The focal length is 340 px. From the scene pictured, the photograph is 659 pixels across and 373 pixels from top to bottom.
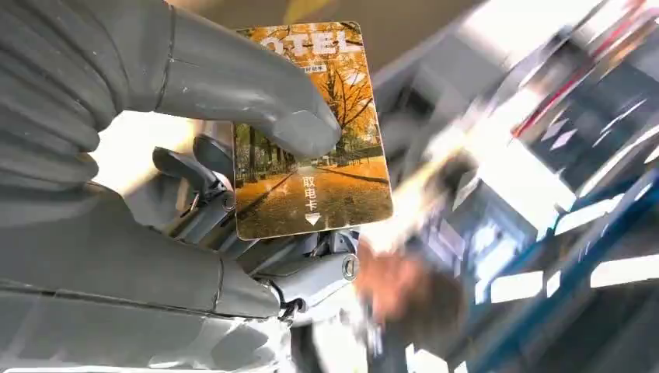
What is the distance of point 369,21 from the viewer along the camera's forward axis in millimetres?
343

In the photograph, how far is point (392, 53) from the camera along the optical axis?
0.311 meters

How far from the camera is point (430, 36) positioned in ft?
1.032

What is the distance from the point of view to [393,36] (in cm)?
32.4

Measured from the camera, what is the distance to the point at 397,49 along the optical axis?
1.025 ft

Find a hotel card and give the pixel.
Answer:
[314,186]
